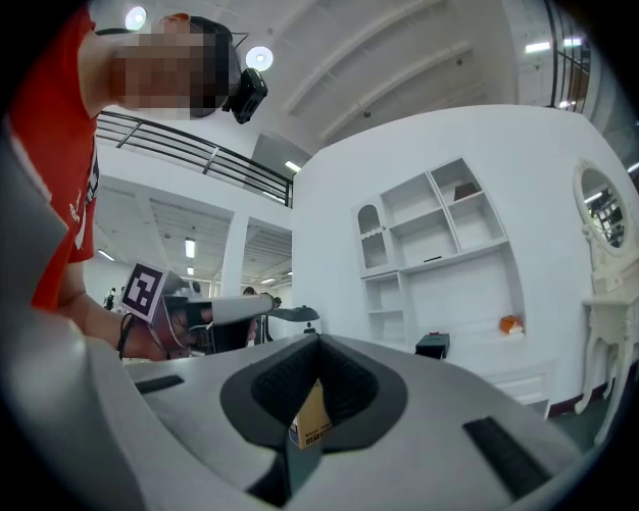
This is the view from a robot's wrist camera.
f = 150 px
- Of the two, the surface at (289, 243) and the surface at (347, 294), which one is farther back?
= surface at (289, 243)
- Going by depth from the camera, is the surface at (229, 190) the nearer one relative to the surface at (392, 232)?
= No.
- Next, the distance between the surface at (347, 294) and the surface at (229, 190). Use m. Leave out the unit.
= 1.82
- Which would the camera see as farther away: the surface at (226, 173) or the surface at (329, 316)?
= surface at (226, 173)
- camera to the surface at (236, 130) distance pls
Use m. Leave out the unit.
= 2.08
